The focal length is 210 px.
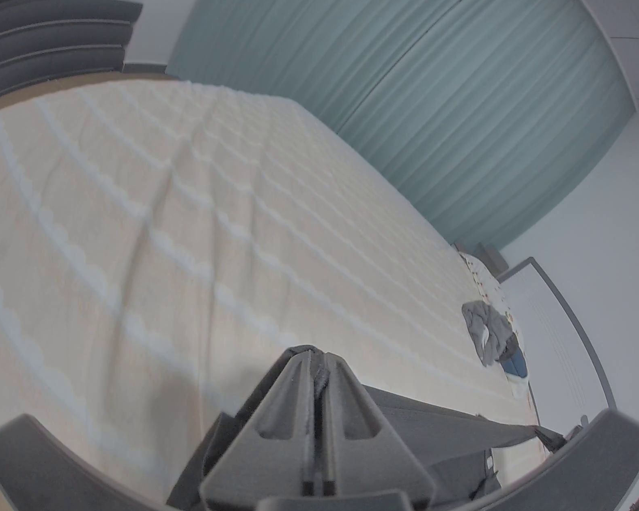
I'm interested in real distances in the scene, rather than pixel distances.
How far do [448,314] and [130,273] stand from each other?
0.664 m

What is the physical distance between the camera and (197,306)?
0.165 meters

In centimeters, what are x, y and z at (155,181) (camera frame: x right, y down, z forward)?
(-19.1, -8.5, 19.8)

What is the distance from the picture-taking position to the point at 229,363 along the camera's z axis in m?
0.156

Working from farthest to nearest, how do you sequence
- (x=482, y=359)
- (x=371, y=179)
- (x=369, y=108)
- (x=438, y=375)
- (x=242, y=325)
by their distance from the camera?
(x=369, y=108) → (x=371, y=179) → (x=482, y=359) → (x=438, y=375) → (x=242, y=325)

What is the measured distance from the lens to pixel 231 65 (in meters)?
1.149

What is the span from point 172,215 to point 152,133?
17.8 cm

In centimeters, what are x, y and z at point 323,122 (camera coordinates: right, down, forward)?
(3.0, -91.5, 129.5)

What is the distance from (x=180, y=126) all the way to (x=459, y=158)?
1.614m

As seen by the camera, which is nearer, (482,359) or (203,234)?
(203,234)

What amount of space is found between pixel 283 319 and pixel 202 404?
0.371 feet

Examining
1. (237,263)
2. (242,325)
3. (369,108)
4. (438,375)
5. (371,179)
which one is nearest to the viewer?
(242,325)

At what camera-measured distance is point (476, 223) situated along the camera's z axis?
1.506m

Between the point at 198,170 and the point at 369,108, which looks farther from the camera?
the point at 369,108

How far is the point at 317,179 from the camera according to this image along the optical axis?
0.484 metres

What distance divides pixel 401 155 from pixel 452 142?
372 mm

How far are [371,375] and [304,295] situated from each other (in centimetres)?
13.5

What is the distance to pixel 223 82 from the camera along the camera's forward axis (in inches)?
48.82

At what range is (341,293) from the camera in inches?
11.81

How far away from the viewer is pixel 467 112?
1028mm

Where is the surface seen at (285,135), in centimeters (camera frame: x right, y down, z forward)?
(-9.8, -34.4, 54.7)

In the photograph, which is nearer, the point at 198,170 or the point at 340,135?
the point at 198,170

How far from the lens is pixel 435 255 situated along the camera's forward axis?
0.807 meters
